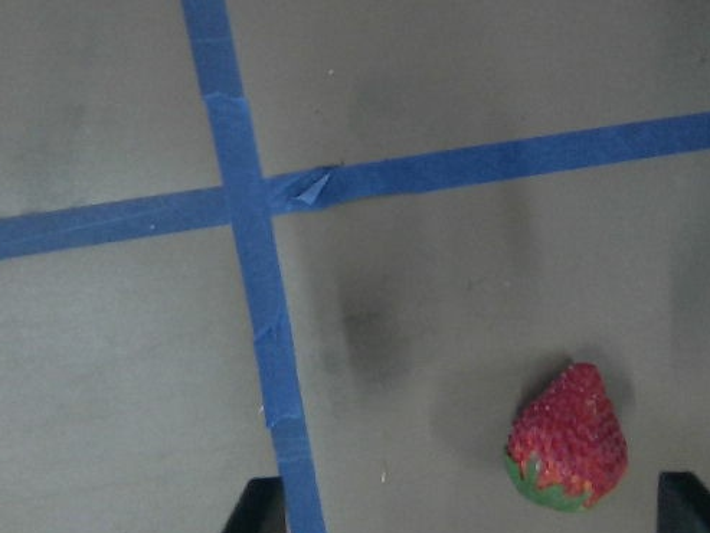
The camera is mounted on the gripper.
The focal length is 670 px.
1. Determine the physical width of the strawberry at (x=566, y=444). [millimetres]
34 mm.
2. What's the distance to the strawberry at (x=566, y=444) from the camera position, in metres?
0.172 m.
